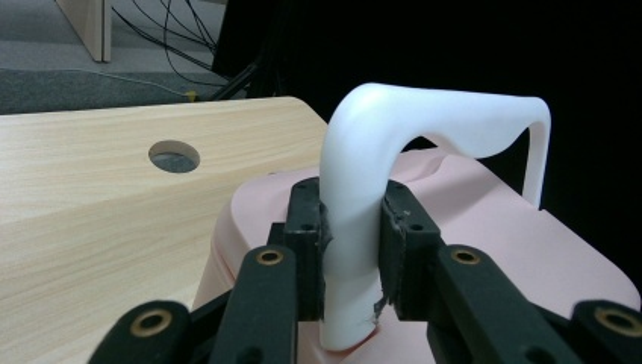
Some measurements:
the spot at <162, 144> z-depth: 34.3 centimeters.
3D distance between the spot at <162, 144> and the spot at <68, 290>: 16.8 centimeters.
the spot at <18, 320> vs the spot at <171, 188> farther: The spot at <171, 188>.
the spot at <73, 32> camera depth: 138.8 centimeters.
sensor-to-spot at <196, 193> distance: 31.5 centimeters.
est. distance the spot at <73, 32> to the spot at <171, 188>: 155.4 centimeters.
